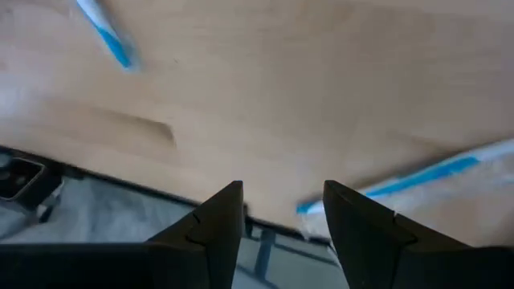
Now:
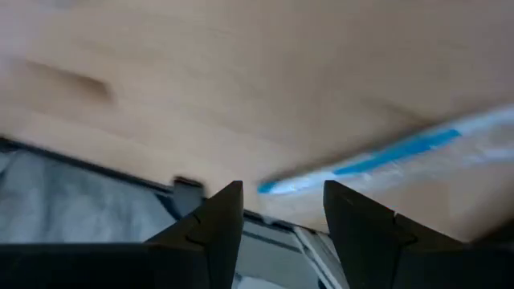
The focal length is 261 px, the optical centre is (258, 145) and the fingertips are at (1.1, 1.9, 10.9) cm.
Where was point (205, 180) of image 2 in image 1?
[249, 202]
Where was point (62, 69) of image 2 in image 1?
[128, 114]
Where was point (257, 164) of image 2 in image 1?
[293, 188]
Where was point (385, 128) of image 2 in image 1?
[411, 156]
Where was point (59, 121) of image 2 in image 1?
[120, 154]
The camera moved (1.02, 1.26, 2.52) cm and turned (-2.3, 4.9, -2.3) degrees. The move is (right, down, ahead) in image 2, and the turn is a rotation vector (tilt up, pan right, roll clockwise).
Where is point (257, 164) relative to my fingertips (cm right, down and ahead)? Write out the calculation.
Match in image 1: (293, 188)
Lens distortion: small
With the camera's turn undone = (293, 188) rotated by (2.3, -4.9, 2.3) degrees = (269, 178)
Shift in y = 178 - 164 = 14 px
Pixels from centre = 178 - 145 = 33 px
Depth = (focal length * move down - pixels from centre * move ahead) / shift = (261 * 1.26 - 33 * 2.52) / 14 = (328.86 - 83.16) / 14 = 245.7 / 14 = 17.6 cm
Right of the camera = (x - centre x) * depth / focal length = (257 - 258) * 17.6 / 261 = -0.1 cm
Down from the camera = (y - centre y) * depth / focal length = (164 - 145) * 17.6 / 261 = 1.3 cm
Offset = (right, down, depth) - fingertips = (-0.1, 1.3, 17.6) - (1.1, 1.9, 10.9) = (-1.2, -0.6, 6.7) cm
Between the fingers? no
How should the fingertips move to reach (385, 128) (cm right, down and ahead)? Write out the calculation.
Match in image 1: (411, 156)
Lens distortion: small
With the camera's turn undone = (411, 156) rotated by (2.3, -4.9, 2.3) degrees = (382, 151)
Shift in y = 151 - 128 = 23 px
Pixels from centre = 151 - 145 = 6 px
Depth = (focal length * move down - pixels from centre * move ahead) / shift = (261 * 1.26 - 6 * 2.52) / 23 = (328.86 - 15.12) / 23 = 313.74 / 23 = 13.6 cm
Right of the camera = (x - centre x) * depth / focal length = (385 - 258) * 13.6 / 261 = 6.6 cm
Down from the camera = (y - centre y) * depth / focal length = (128 - 145) * 13.6 / 261 = -0.9 cm
Offset = (right, down, depth) - fingertips = (6.6, -0.9, 13.6) - (1.1, 1.9, 10.9) = (5.5, -2.8, 2.7) cm
Between the fingers? no
